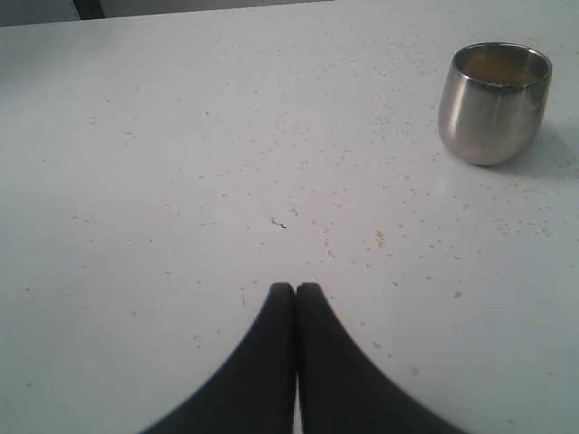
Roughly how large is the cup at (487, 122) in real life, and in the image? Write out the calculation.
Actual span ~ 9.4 cm
Endpoints: (477, 165), (508, 43)
Apparent span = sqrt((508 - 477)**2 + (165 - 43)**2) = 126 px
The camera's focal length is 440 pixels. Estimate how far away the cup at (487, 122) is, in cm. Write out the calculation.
Depth = focal length * actual span / apparent span = 440 * 9.4 / 126 = 32.8 cm
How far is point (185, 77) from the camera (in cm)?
51.9
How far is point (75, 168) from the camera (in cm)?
40.3
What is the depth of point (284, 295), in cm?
10.7
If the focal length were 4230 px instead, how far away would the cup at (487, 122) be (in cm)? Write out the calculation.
Depth = focal length * actual span / apparent span = 4230 * 9.4 / 126 = 315.6 cm
